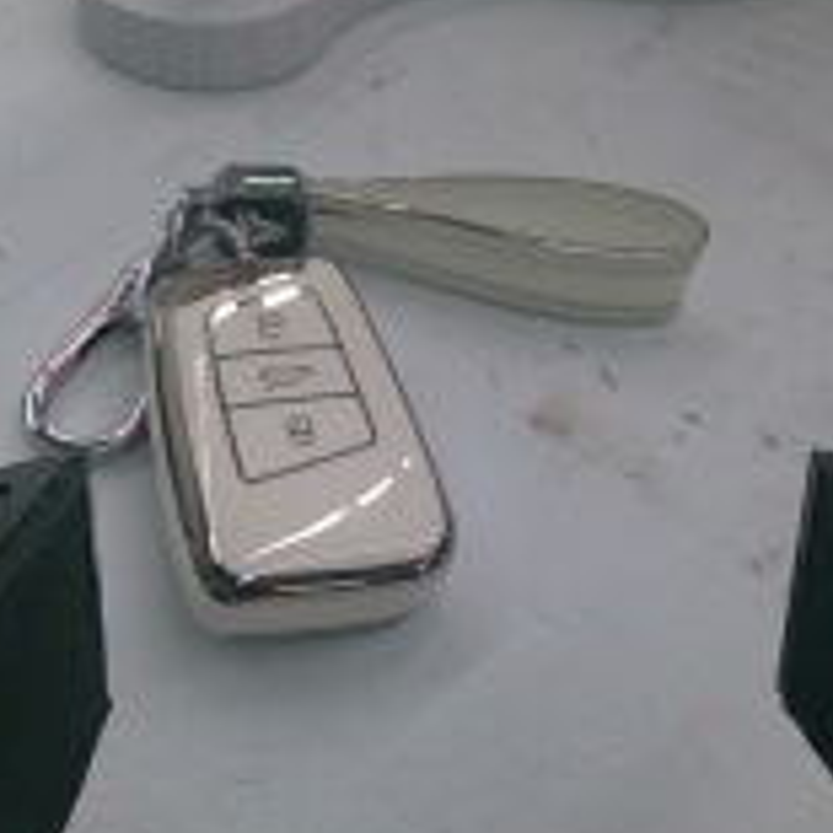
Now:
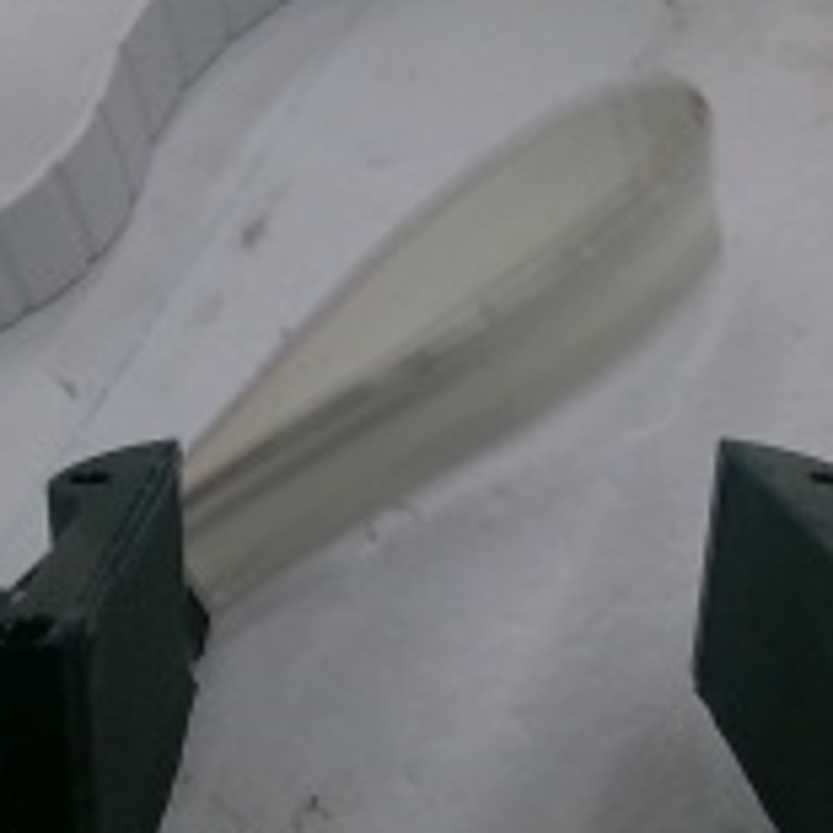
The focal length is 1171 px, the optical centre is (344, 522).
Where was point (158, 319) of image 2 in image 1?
[316, 105]
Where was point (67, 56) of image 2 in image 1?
out of view
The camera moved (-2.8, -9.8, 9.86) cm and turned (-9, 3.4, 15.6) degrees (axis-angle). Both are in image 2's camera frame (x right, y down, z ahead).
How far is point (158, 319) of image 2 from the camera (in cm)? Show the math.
Same point in image 1: (316, 105)
Lens distortion: small
With the camera's turn undone = (316, 105) rotated by (9, -3.4, -15.6) degrees = (96, -82)
Disparity in y = -82 - 319 = -401 px
Pixels from centre = -82 - 522 = -604 px
Depth = (focal length * move down - pixels from centre * move ahead) / disparity = (1171 * (-9.8) - (-604) * 9.86) / (-401) = (-11475.8 - (-5955.44)) / (-401) = -5520.36 / (-401) = 13.8 cm
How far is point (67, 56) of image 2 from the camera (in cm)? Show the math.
Same point in image 1: out of view, so can't triangulate
Depth by eye ~ 13.7 cm
